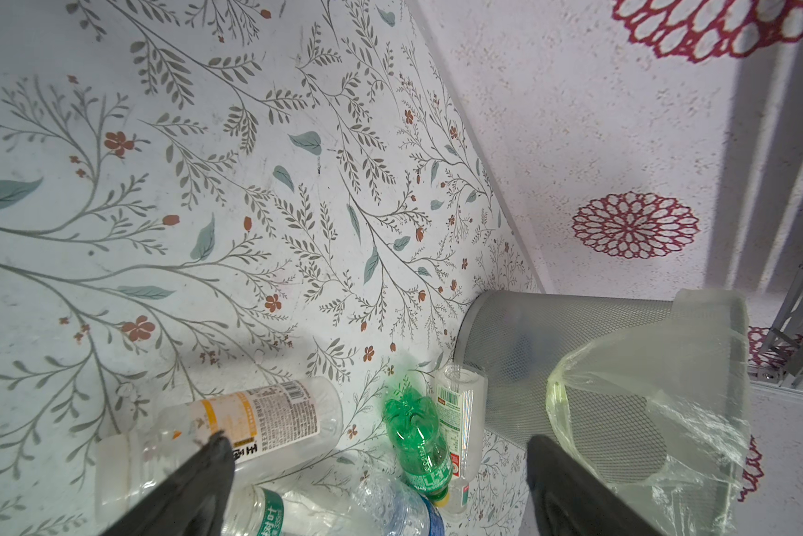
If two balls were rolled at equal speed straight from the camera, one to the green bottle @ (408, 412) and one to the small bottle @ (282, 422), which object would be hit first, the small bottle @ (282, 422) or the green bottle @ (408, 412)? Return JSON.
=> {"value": "the small bottle"}
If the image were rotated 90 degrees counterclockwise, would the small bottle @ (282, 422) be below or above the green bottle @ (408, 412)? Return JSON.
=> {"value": "below"}
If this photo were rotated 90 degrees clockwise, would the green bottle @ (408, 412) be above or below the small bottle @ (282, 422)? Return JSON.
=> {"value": "below"}
